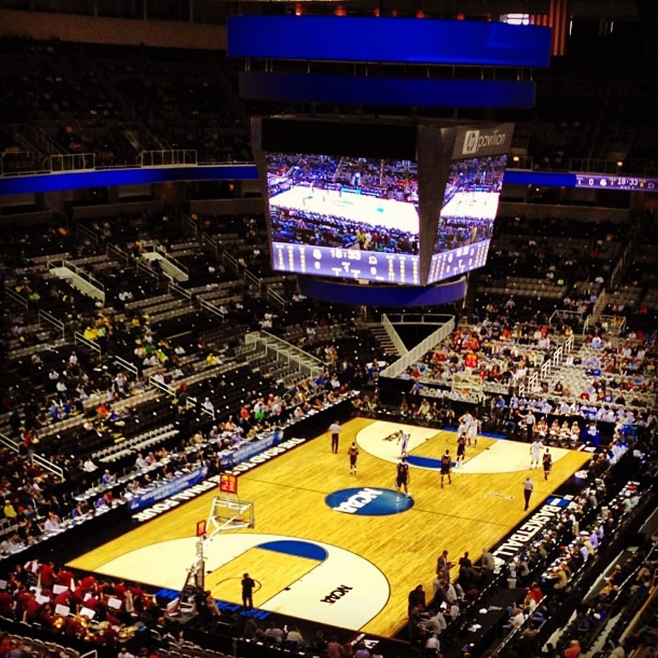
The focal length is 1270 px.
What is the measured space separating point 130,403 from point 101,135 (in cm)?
1402

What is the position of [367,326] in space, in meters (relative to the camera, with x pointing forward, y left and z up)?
(48.50, -1.47, 0.11)

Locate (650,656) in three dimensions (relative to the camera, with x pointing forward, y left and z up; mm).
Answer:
(20016, -5074, -5171)

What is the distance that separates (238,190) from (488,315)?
13.4m

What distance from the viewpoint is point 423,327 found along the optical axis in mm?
48624

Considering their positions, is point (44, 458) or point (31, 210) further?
point (31, 210)

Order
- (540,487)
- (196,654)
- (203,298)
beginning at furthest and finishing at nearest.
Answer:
(203,298)
(540,487)
(196,654)

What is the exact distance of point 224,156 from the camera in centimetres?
5016

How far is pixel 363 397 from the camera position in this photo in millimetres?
43000

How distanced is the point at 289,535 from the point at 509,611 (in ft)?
23.7

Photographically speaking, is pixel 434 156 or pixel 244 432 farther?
pixel 244 432

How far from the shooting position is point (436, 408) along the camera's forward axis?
4153 cm

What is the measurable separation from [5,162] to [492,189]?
16.9 meters

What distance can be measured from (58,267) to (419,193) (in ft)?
56.7

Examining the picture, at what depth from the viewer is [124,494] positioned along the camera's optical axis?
32.3 meters

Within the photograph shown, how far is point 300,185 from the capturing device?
101 feet

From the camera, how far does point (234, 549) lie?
1177 inches

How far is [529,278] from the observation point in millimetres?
50872

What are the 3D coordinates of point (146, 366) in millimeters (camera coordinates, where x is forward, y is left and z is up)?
(39064, 5640, -1166)

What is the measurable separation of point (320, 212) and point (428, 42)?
192 inches

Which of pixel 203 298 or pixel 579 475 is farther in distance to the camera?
pixel 203 298

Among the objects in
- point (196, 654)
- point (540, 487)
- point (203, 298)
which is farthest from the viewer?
point (203, 298)

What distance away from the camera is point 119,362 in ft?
127
